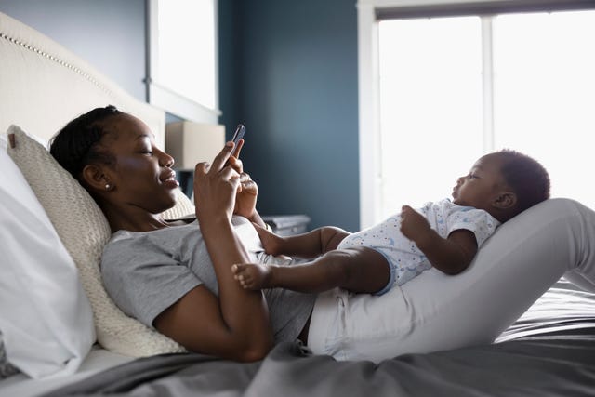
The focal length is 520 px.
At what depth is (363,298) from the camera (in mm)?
1104

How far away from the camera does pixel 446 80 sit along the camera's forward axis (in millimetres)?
4309

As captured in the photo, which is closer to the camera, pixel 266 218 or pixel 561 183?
pixel 266 218

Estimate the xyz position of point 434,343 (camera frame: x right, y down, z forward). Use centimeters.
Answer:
(27, 29, 103)

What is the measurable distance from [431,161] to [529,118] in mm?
841

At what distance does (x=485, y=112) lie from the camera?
4234 millimetres

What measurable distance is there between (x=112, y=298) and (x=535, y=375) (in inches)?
30.7

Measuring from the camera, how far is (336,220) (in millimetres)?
4258

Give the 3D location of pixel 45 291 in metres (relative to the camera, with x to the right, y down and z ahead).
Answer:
(-0.43, 0.16, 0.90)

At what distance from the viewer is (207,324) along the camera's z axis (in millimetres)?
939

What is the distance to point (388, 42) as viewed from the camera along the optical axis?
4.41 metres

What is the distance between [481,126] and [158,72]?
2.63 m

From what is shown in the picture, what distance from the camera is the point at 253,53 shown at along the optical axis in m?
4.45

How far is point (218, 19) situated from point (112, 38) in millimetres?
1583

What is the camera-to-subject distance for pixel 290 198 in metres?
4.37

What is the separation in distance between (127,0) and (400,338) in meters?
2.39

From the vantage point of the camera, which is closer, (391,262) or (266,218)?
(391,262)

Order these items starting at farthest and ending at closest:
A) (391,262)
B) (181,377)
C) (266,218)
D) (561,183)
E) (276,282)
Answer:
(561,183)
(266,218)
(391,262)
(276,282)
(181,377)

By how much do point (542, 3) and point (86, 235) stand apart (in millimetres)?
4207

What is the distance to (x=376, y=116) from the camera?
435cm

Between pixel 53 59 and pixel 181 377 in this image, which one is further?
pixel 53 59

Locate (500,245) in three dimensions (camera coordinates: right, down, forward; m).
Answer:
(0.42, 0.10, 1.07)

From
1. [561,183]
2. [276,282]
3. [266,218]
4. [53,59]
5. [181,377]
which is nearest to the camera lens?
[181,377]
